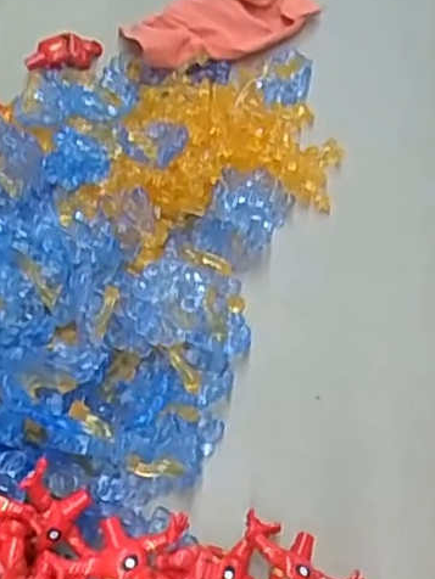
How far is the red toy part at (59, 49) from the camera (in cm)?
42.2
